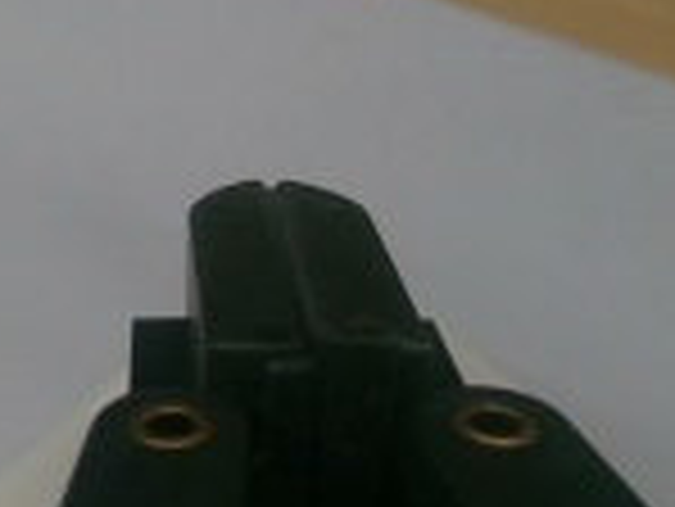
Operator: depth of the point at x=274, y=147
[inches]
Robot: 7.7 inches
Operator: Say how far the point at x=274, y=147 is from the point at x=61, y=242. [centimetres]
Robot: 4.7 centimetres
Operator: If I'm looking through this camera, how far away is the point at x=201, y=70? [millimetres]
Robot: 203 millimetres
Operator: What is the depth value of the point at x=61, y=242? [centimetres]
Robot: 17.5 centimetres
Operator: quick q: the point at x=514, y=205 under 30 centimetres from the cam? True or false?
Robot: True
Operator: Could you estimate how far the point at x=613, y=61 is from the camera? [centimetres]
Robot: 22.6 centimetres
